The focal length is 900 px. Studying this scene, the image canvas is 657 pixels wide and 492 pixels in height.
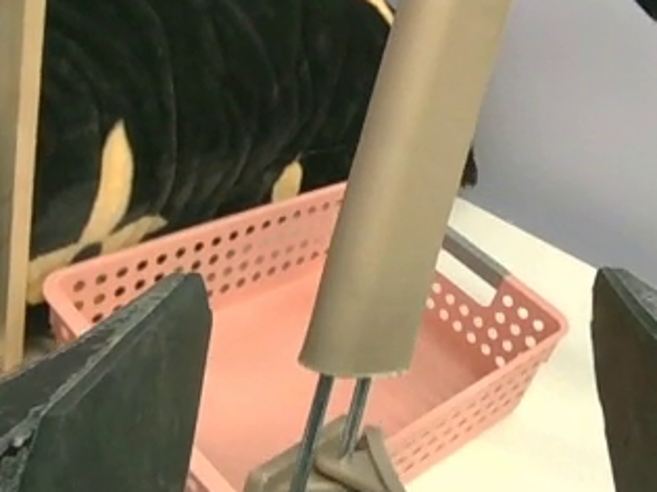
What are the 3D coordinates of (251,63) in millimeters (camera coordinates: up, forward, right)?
(134, 659, -55)

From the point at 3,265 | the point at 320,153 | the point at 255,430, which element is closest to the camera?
the point at 3,265

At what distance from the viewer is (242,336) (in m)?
0.66

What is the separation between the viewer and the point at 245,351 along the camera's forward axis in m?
0.65

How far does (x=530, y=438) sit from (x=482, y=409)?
68 mm

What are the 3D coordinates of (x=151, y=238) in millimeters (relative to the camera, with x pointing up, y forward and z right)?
(6, 626, -119)

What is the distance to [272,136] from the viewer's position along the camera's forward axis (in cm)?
68.8

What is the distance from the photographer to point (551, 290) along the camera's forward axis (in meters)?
0.80

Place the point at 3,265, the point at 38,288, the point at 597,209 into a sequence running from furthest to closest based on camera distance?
the point at 597,209
the point at 38,288
the point at 3,265

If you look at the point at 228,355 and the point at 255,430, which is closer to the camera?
the point at 255,430

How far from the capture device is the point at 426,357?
685 mm

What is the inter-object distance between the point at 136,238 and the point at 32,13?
0.21 meters

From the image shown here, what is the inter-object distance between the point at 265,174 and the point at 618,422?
0.60 meters

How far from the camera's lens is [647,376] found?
0.11m

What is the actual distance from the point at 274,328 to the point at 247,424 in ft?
0.30

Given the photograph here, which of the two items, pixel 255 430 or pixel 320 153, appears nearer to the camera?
pixel 255 430

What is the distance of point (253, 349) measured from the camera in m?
0.66

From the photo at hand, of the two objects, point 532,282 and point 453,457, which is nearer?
point 453,457

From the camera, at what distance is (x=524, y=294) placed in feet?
2.15

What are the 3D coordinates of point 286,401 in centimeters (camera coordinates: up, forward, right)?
(-10.4, 62.5, -2.7)

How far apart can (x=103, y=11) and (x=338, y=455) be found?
1.575ft

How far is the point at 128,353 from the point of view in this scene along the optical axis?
0.358 ft

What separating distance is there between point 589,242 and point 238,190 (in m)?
0.40
